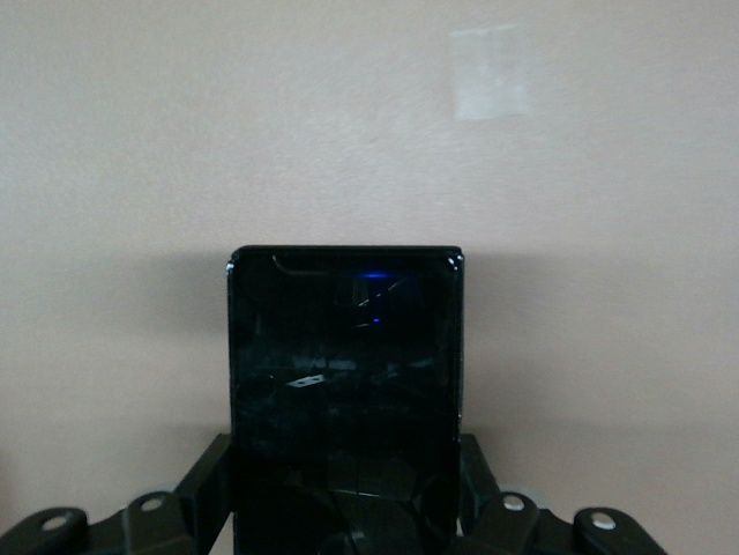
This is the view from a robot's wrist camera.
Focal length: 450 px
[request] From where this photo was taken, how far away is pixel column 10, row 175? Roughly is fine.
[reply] 0.16 metres
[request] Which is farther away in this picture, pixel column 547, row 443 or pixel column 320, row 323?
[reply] pixel column 547, row 443
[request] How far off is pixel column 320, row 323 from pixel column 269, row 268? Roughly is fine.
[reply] 0.02 metres
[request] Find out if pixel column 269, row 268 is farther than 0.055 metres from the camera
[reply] yes
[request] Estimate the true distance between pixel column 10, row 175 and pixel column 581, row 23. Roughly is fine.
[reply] 0.20 metres
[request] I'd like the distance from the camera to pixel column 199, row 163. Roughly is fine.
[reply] 0.16 metres
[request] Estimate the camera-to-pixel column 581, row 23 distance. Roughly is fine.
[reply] 0.15 metres
